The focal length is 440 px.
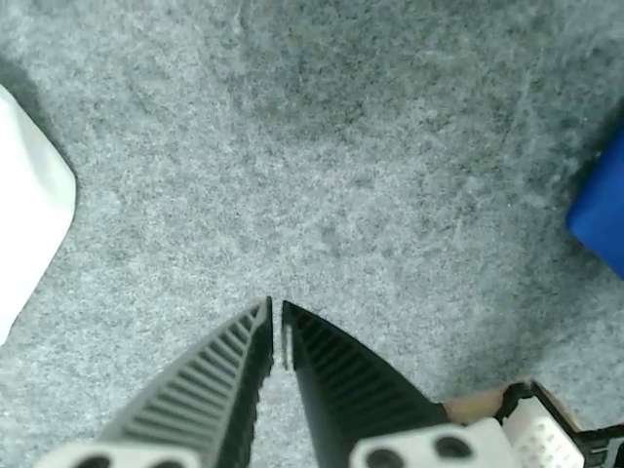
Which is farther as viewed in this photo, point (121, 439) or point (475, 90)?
point (475, 90)

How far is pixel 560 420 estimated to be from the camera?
24.8 cm

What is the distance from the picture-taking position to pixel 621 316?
0.745ft

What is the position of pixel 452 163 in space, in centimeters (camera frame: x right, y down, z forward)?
(5.9, -3.0, 18.3)

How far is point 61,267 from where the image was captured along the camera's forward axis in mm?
192

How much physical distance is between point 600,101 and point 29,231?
22.9 centimetres

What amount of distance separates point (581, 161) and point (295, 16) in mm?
132

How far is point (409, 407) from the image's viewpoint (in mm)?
87

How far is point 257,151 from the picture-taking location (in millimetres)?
175

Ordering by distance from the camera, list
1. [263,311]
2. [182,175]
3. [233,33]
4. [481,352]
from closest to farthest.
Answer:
[263,311]
[233,33]
[182,175]
[481,352]

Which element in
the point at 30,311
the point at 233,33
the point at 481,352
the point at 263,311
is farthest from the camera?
the point at 481,352

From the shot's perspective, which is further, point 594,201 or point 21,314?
point 21,314

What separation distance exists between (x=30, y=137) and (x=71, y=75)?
2.7 cm

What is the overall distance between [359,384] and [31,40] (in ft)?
0.514

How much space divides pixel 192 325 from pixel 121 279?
3.9 cm

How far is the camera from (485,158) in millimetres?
183

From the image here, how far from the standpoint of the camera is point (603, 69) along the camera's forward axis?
0.170 meters

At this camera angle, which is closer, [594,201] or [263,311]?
[263,311]

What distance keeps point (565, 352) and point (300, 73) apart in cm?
19.8

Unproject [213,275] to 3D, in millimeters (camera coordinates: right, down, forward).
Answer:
(-44, 18, 198)

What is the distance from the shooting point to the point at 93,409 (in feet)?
0.750

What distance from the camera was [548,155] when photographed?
0.606 feet

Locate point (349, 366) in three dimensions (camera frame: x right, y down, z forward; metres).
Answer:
(0.009, 0.030, 0.102)
